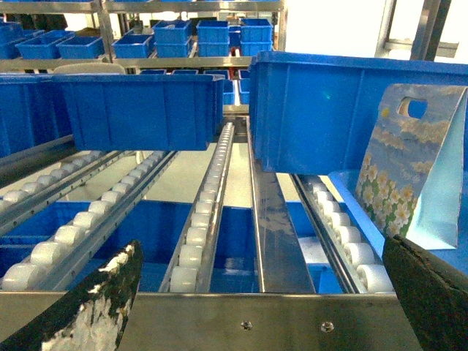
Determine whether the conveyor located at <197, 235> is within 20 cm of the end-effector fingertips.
no
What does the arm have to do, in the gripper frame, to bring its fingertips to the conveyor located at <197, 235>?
left by 5.6 cm, down by 15.3 cm and forward by 18.5 cm
